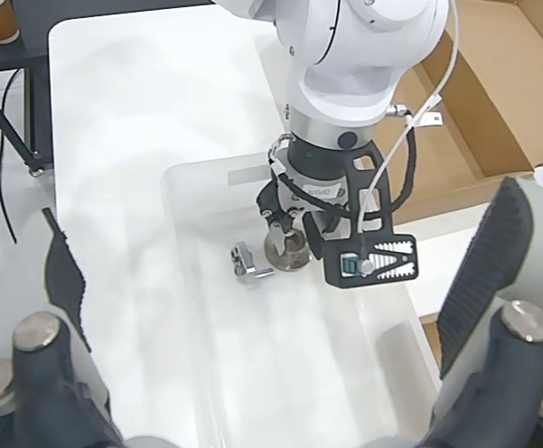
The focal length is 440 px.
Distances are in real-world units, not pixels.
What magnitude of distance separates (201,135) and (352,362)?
0.30m

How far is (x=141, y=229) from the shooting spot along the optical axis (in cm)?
47.0

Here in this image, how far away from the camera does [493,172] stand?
1.727 ft

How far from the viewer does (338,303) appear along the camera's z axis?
1.525ft

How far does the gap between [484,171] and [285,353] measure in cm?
33.5

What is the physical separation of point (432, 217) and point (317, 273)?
150 millimetres

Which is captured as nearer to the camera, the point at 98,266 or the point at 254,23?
the point at 98,266

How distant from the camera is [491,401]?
70mm

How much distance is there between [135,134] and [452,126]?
409 millimetres

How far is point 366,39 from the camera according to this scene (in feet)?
0.80

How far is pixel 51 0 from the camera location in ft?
2.58

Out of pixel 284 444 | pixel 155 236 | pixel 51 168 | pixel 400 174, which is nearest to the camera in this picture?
pixel 284 444

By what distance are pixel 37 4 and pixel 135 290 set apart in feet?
2.16

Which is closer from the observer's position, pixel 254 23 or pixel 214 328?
pixel 214 328

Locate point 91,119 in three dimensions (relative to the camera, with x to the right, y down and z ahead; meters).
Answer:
(-0.213, -0.119, 0.507)

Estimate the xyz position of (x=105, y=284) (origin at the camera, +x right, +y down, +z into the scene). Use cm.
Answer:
(-16.4, 6.0, 44.8)

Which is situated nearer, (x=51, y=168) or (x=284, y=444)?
(x=284, y=444)

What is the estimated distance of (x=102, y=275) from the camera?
45.0cm

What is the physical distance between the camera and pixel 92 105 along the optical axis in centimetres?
51.2

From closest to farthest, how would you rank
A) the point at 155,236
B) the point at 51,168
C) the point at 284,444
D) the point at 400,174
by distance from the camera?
the point at 284,444, the point at 155,236, the point at 400,174, the point at 51,168

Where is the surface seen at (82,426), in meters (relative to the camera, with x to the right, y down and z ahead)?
(-0.029, 0.031, 0.072)

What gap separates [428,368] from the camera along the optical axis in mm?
370

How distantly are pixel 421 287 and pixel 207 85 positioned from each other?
0.35m
